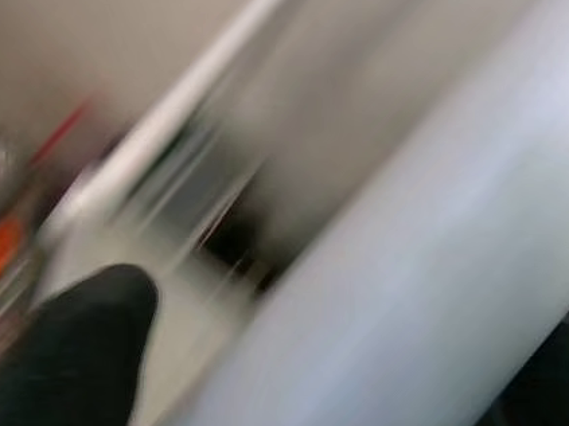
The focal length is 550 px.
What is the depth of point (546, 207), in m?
0.071
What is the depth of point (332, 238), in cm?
8.2
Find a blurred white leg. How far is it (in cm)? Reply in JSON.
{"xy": [451, 258], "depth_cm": 7.0}
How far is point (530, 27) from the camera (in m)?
0.079
